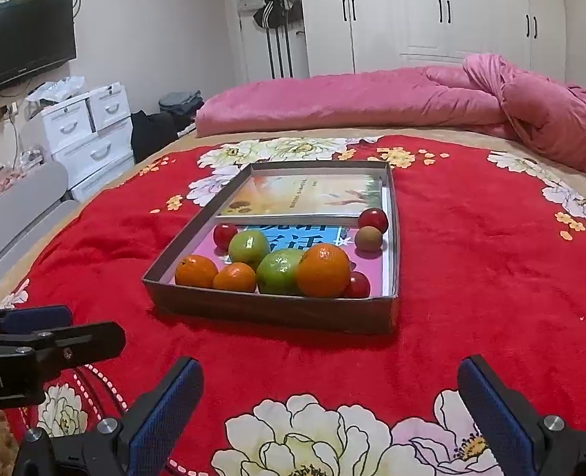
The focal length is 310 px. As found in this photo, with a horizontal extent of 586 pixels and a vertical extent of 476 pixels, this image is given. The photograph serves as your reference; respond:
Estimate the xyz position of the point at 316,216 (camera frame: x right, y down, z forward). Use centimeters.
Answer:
(2.6, -2.5, 35.5)

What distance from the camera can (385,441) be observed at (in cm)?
14.5

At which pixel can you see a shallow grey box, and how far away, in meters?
(275, 309), 0.230 meters

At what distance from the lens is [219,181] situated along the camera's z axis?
521mm

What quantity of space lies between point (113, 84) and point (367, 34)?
2.04 metres

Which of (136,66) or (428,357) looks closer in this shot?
(428,357)

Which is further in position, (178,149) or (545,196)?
(178,149)

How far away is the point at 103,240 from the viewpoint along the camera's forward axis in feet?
1.33

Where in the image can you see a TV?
[18,46]

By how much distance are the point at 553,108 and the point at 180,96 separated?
7.949 ft

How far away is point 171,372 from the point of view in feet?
0.31

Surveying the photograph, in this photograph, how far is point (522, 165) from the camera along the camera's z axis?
1.383ft

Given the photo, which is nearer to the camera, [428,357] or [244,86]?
[428,357]

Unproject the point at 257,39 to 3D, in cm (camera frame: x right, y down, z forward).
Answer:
(-47.7, -228.0, 299.6)

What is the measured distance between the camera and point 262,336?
23.3cm

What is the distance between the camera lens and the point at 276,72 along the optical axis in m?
3.20

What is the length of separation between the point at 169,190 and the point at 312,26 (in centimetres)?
255.6

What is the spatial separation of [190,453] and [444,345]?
0.632ft

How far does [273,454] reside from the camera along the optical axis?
0.503 ft
